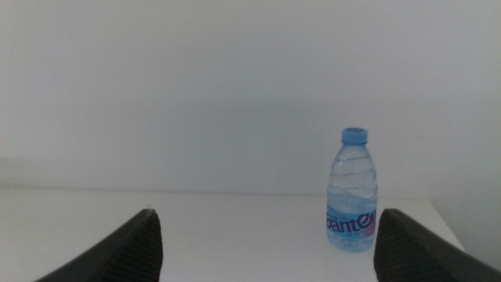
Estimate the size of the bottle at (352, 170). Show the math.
Physical span ≈ 16.2 cm
Endpoints: (349, 250), (355, 127)
Span in pixels = √((355 − 349)² + (250 − 127)²) = 123 px
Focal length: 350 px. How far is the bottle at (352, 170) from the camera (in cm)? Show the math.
Distance = focal length × physical span / span in pixels = 350 × 16.2 / 123 = 46.1 cm
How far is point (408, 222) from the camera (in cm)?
10.3
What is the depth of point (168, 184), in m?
0.667
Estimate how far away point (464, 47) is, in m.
0.528
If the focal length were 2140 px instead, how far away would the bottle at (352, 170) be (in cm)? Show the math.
Distance = focal length × physical span / span in pixels = 2140 × 16.2 / 123 = 281.9 cm
